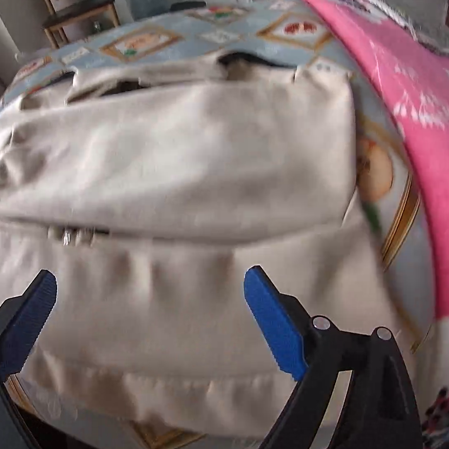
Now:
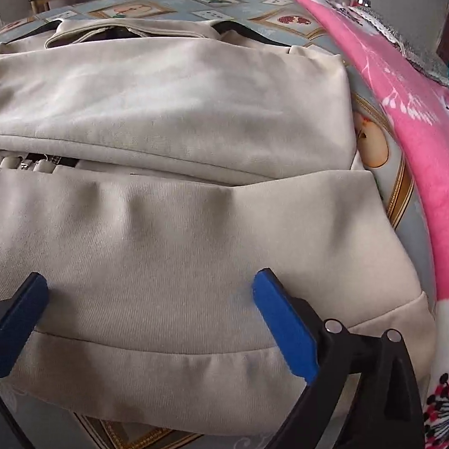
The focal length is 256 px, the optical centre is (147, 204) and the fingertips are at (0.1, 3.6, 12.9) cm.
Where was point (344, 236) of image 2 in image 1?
[331, 286]
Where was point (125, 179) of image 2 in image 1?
[148, 248]
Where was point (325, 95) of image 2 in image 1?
[328, 127]
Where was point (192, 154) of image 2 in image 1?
[199, 225]
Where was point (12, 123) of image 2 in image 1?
[50, 198]
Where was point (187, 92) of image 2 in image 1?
[195, 154]
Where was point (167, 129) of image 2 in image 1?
[178, 202]
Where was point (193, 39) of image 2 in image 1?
[199, 86]
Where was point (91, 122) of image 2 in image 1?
[117, 198]
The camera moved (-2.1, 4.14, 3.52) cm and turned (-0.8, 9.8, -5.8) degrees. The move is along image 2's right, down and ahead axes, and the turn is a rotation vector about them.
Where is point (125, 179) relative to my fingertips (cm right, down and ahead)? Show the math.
Match in image 1: (148, 248)
Lens distortion: small
Without the rotation = (148, 248) rotated by (0.8, -9.8, 5.8) degrees = (100, 243)
Shift in y = 243 - 179 = 64 px
Pixels from centre = 243 - 204 = 39 px
Depth = (focal length * move down - pixels from centre * move ahead) / shift = (256 * 4.14 - 39 * 3.52) / 64 = (1059.84 - 137.28) / 64 = 922.56 / 64 = 14.4 cm
Right of the camera = (x - centre x) * depth / focal length = (125 - 147) * 14.4 / 256 = -1.2 cm
Down from the camera = (y - centre y) * depth / focal length = (179 - 204) * 14.4 / 256 = -1.4 cm
From the fingertips = (right, down, depth) - fingertips = (-1.2, -1.4, 14.4) - (0.1, 3.6, 12.9) = (-1.3, -5.0, 1.5) cm
Is that point where the fingertips would close? no
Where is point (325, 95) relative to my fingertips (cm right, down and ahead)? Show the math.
Match in image 1: (328, 127)
Lens distortion: too large to triangulate
Depth by eye ~ 17.5 cm
Right of the camera ~ 16.1 cm
Down from the camera ~ -9.9 cm
From the fingertips = (right, down, depth) - fingertips = (16.1, -9.9, 17.5) - (0.1, 3.6, 12.9) = (16.0, -13.5, 4.6) cm
Is that point where the fingertips would close? no
